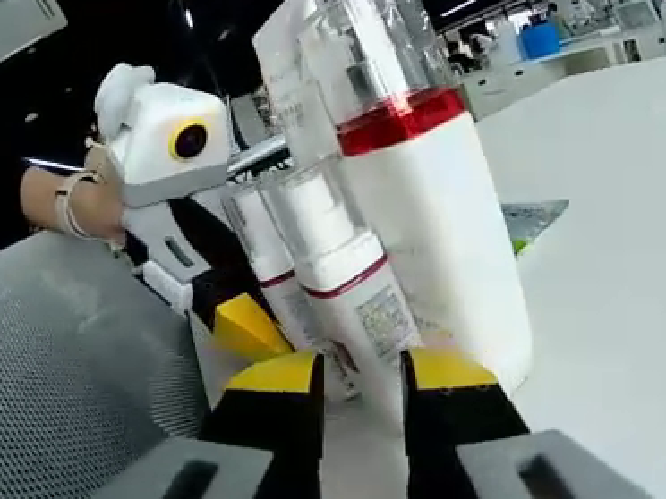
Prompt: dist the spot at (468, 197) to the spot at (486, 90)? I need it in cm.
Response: Roughly 305.6 cm in a straight line.

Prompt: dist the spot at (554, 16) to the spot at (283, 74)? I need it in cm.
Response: Roughly 584.9 cm in a straight line.

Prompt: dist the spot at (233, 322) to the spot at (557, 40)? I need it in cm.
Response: Roughly 302.0 cm in a straight line.

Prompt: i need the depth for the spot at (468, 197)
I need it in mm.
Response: Roughly 109 mm.

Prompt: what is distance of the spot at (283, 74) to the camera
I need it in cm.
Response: Estimated at 15.0 cm.

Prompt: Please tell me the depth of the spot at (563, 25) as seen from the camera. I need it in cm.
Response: Somewhere near 386.1 cm.

